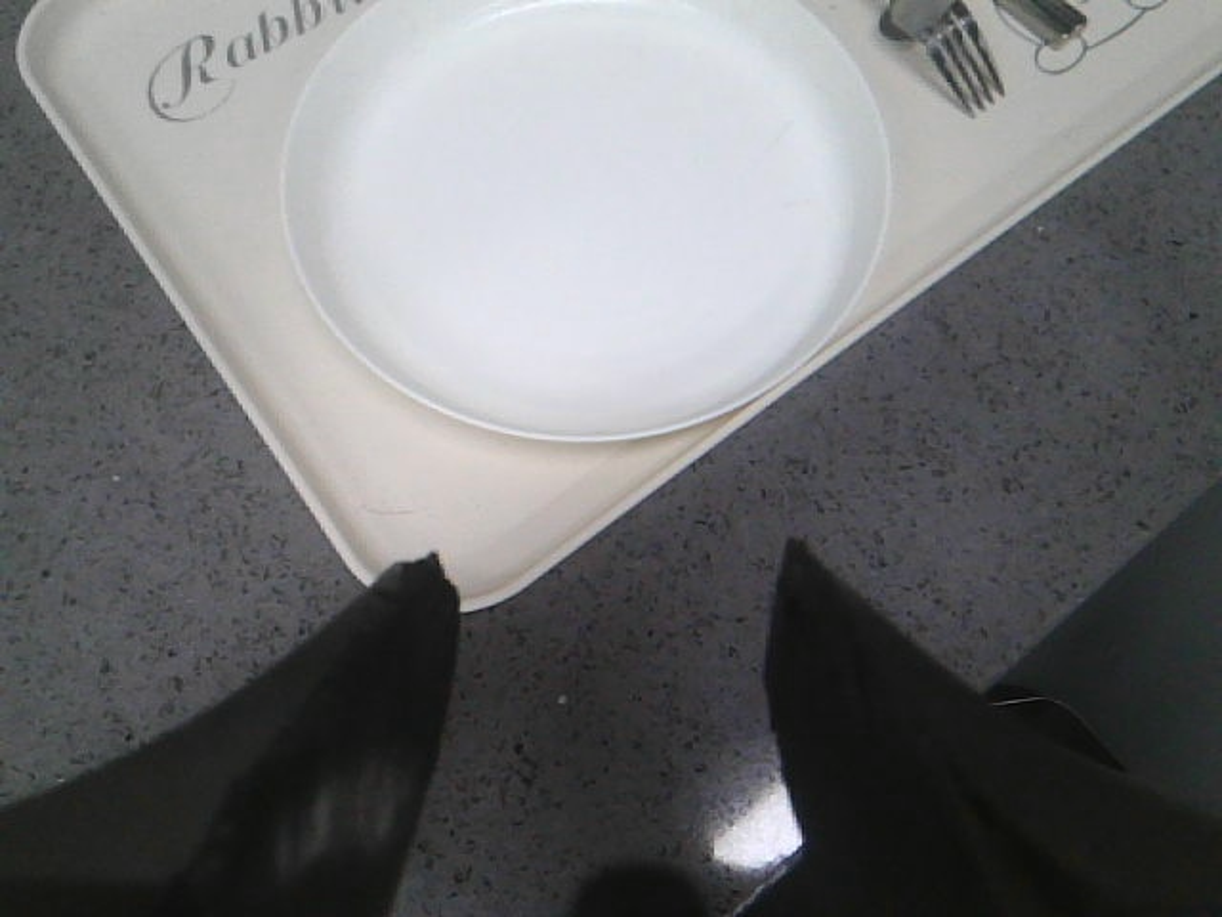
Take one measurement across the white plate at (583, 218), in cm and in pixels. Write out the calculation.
True size ≈ 18.4 cm
Edge pixels: (285, 219), (884, 219)
Size in the image = 884 − 285 = 599 px
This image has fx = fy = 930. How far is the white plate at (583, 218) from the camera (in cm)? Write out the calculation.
Depth = focal length × true size / size in the image = 930 × 18.4 / 599 = 28.6 cm
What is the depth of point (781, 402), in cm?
28.3
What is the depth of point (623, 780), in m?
0.242
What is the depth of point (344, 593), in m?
0.262
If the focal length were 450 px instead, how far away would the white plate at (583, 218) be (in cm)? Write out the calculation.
Depth = focal length × true size / size in the image = 450 × 18.4 / 599 = 13.8 cm
